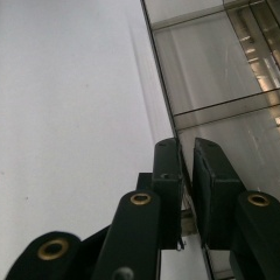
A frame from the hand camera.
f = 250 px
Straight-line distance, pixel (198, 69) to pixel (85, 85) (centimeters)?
7.0 cm.
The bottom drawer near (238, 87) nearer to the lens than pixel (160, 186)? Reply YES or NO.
NO.
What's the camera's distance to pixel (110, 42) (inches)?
6.7 in.
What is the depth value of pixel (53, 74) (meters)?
0.169 m.
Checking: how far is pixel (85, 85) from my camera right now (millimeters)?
161 mm.
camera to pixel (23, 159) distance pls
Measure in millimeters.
149 mm.
